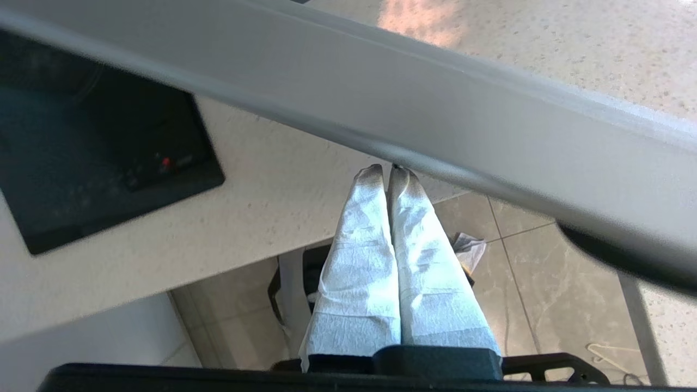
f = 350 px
Between the spot at (551, 275) and the spot at (116, 123), the one lying at greater depth is the spot at (551, 275).
The spot at (542, 67) has a depth from the camera of 34.1 cm.
The distance separating the spot at (538, 313) and the spot at (188, 347) is roughly 124.5 cm.
The spot at (188, 347) is farther from the camera than the spot at (538, 313) by 18.5 cm.
Of the pair the spot at (213, 330) and the spot at (36, 309), the one farther out is the spot at (213, 330).
